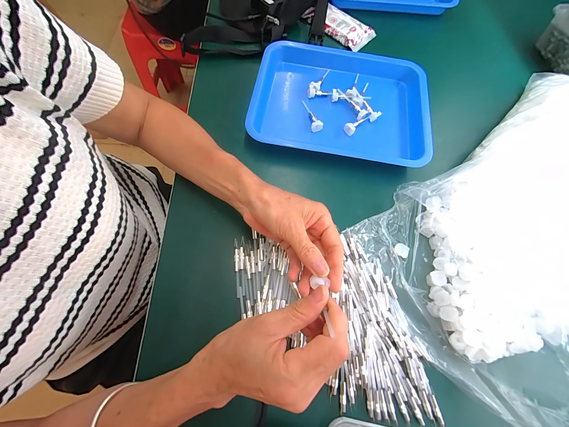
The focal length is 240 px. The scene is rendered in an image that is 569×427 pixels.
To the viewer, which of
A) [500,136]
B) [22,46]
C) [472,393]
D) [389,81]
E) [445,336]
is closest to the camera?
[22,46]

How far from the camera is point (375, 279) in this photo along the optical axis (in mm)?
305

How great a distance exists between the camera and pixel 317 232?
10.26 inches

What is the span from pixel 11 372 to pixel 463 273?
1.557 feet

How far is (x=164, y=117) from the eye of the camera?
1.020ft

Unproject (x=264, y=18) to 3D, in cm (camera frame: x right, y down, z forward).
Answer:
(-3.8, -36.1, 44.6)

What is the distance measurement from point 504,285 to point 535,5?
0.991 metres

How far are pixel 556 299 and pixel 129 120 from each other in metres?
0.577

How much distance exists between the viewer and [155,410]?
19.6 cm

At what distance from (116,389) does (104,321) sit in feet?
0.322

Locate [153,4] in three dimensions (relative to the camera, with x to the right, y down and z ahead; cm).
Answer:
(-37.9, -60.3, 69.7)

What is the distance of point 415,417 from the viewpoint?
0.859 ft

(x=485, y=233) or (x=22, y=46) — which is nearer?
(x=22, y=46)

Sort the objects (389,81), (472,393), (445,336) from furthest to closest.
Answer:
(389,81) > (445,336) > (472,393)

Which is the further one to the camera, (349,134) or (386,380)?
(349,134)

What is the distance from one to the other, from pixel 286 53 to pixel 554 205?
0.472 meters

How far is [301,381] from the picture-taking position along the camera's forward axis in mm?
157

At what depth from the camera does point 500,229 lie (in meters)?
0.324

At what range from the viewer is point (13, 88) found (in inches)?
6.84

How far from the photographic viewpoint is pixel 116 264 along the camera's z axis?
0.908 ft

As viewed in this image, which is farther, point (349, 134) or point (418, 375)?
point (349, 134)

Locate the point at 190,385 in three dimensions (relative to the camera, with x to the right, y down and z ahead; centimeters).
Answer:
(-7.6, 13.8, 19.3)

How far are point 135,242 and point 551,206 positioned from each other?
0.558 meters
